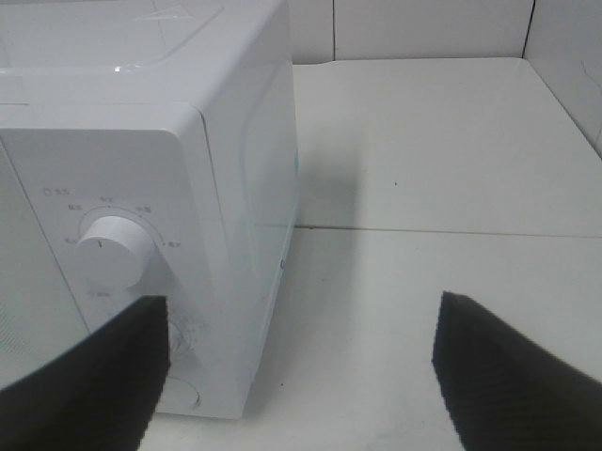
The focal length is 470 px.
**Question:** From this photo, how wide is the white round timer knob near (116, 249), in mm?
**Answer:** 35

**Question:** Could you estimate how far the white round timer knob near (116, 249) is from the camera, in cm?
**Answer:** 24

